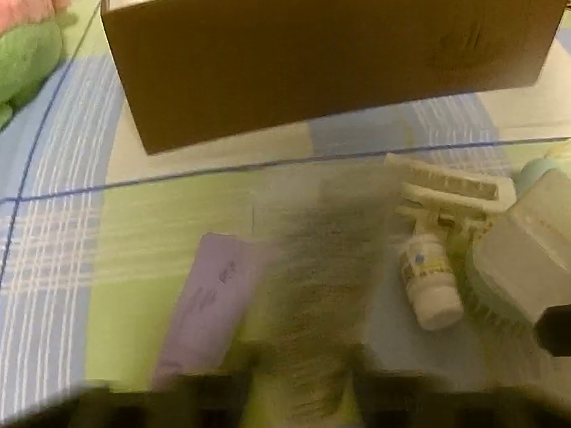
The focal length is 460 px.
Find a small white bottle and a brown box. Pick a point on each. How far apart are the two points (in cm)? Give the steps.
Small white bottle: pixel (427, 271), depth ≈ 23.6 cm
Brown box: pixel (249, 10), depth ≈ 23.9 cm
Gap in the image plane ≈ 17.7 cm
Depth gap = 23.9 - 23.6 = 0.3 cm
Distance = √(gap in the image plane² + depth gap²) = √(17.7² + 0.3²) = 17.7 cm
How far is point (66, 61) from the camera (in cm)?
38.2
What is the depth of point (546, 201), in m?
0.164
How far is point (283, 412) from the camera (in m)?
0.140
